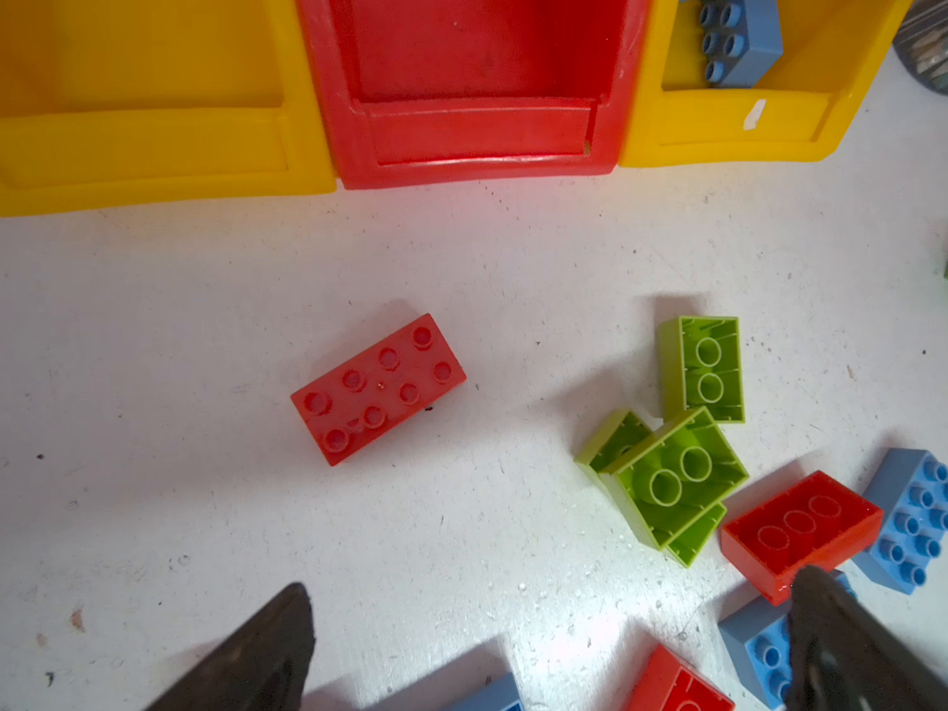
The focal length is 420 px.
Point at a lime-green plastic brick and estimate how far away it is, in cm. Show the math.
Location: (699, 341)
Opposite edges: (660, 373), (740, 367)
Apparent size = √((740 - 660)² + (373 - 367)²) = 80 px
Physical size ≈ 3.8 cm
Distance from the camera = focal length × physical size / apparent size = 420 × 3.8 / 80 = 19.9 cm
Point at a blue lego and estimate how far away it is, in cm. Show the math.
Location: (921, 498)
Opposite edges: (872, 580), (936, 459)
Apparent size = √((936 - 872)² + (580 - 459)²) = 137 px
Physical size ≈ 6.7 cm
Distance from the camera = focal length × physical size / apparent size = 420 × 6.7 / 137 = 20.5 cm
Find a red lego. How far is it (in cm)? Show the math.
Location: (368, 396)
Opposite edges: (310, 431), (449, 347)
Apparent size = √((449 - 310)² + (431 - 347)²) = 162 px
Physical size ≈ 6.3 cm
Distance from the camera = focal length × physical size / apparent size = 420 × 6.3 / 162 = 16.3 cm
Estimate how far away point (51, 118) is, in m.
0.138
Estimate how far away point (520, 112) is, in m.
0.167
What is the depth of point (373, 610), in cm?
18.2
